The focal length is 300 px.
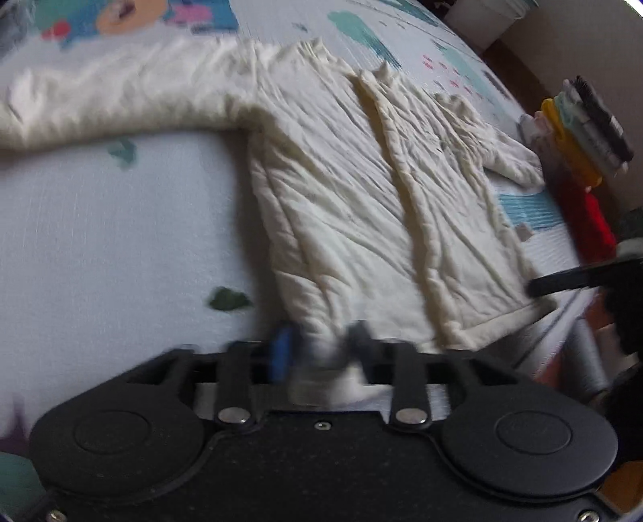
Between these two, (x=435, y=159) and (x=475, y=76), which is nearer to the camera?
(x=435, y=159)

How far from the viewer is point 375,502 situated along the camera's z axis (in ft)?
0.130

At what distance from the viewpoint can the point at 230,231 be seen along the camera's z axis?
0.651ft

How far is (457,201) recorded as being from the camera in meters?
0.266

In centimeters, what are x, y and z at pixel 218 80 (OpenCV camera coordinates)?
(-8.3, -14.4, 20.0)

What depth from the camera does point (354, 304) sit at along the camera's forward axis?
170 mm

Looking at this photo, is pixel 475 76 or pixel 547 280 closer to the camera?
pixel 547 280

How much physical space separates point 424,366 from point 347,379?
2.96 inches

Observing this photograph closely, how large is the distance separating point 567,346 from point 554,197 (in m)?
0.378

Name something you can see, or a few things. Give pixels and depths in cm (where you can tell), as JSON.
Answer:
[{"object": "cream padded jacket", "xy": [361, 209], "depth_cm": 20.3}, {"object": "white bin", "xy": [482, 15]}, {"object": "patterned play mat", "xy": [100, 240], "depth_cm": 16.0}]

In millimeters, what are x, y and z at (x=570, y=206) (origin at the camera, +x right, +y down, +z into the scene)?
(550, -117, 488)

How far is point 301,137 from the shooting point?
189 millimetres

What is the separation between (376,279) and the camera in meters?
0.184

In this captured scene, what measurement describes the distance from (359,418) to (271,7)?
22.26 inches

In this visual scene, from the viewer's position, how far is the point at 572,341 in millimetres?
304

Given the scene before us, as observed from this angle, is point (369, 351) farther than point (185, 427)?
Yes

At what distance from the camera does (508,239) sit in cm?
27.7

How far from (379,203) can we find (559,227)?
489mm
